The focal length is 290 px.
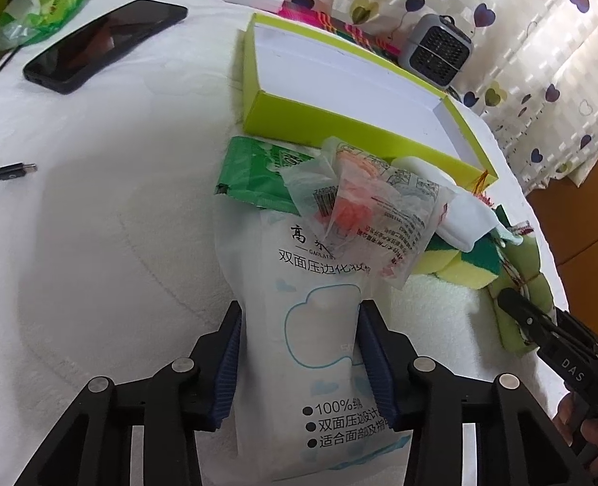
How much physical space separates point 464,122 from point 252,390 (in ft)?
1.244

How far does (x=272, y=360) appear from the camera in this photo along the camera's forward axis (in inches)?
3.67

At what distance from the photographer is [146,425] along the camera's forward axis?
0.052 meters

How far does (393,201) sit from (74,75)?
0.745 feet

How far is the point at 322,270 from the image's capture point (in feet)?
0.394

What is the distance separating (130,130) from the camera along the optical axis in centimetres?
15.0

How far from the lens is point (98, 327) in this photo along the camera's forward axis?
0.101 metres

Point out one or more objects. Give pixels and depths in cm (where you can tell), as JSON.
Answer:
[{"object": "clear packet", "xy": [359, 204]}, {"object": "black phone", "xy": [105, 44], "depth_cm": 15.9}, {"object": "loose cable", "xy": [11, 172]}, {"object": "green tissue pack", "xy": [48, 4]}, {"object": "white cotton-pad bag", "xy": [316, 338], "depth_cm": 10.1}]

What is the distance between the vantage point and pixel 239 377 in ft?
0.309

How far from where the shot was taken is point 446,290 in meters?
0.200

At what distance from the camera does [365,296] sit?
0.395 feet

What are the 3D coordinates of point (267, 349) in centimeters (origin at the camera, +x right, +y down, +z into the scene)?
(-1.1, 3.6, 9.6)

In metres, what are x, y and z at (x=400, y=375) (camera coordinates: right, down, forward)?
(0.029, 0.038, 0.074)

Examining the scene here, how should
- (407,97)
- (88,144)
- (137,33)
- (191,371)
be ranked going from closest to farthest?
(191,371), (88,144), (137,33), (407,97)

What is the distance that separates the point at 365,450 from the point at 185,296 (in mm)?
98

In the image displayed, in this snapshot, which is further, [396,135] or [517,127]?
[517,127]

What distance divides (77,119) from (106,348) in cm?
14.2
